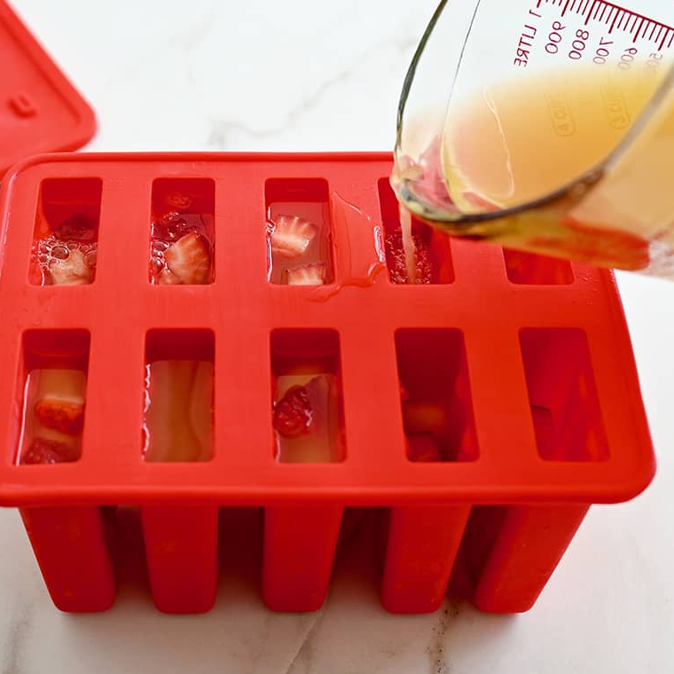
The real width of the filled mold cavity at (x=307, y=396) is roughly 2.2 centimetres.
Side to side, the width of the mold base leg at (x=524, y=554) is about 2.2 centimetres.
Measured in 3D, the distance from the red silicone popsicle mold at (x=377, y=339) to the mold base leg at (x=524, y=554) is 8.4 centimetres.
